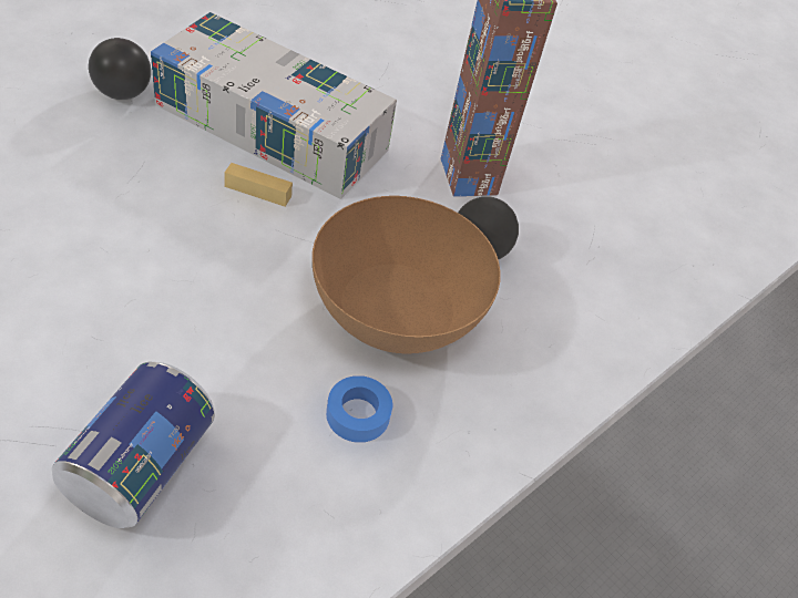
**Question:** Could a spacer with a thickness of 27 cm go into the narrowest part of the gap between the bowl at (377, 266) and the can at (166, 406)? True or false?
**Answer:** false

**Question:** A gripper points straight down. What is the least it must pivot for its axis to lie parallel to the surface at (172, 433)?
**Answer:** around 41°

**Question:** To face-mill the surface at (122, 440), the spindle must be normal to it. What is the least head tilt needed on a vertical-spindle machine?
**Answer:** around 9°

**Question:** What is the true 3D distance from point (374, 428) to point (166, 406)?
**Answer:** around 17 cm

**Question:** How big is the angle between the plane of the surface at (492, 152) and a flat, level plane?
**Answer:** around 90°

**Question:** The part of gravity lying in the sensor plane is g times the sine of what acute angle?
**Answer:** around 41°

